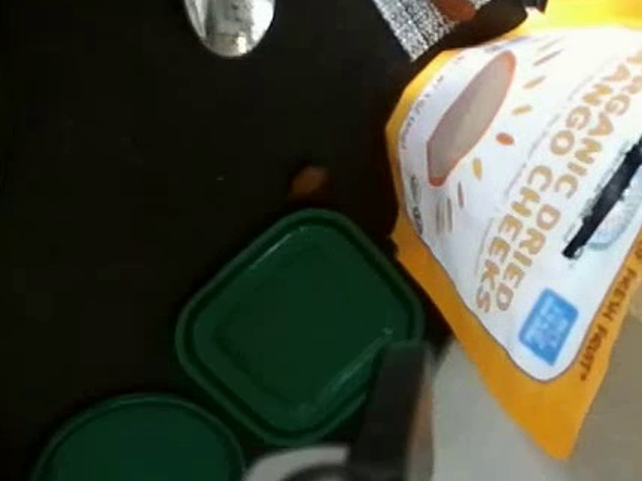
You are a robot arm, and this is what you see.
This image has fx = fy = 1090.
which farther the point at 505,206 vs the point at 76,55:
the point at 76,55
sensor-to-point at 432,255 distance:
43 cm
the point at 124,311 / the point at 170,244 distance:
3 cm
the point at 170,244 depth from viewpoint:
45 cm
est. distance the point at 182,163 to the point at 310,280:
7 cm
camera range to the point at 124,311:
45 cm
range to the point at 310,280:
47 cm
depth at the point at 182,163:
44 cm
